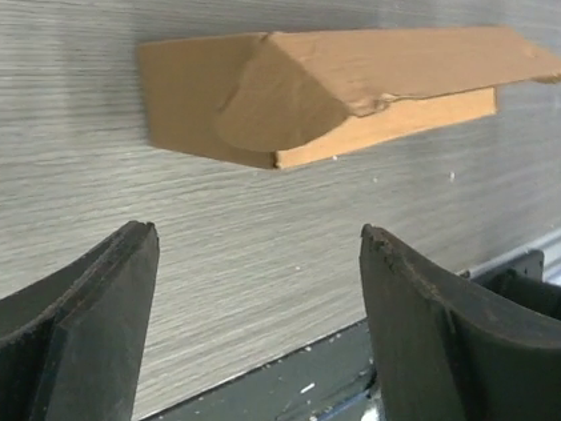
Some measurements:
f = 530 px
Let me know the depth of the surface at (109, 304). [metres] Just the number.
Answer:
0.105
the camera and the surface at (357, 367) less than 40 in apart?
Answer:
yep
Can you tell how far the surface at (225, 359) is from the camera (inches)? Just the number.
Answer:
12.6
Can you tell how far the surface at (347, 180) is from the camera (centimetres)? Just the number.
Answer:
36.6
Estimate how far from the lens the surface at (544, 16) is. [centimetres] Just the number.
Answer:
53.4
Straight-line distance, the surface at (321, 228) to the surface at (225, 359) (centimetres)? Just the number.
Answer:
10.5
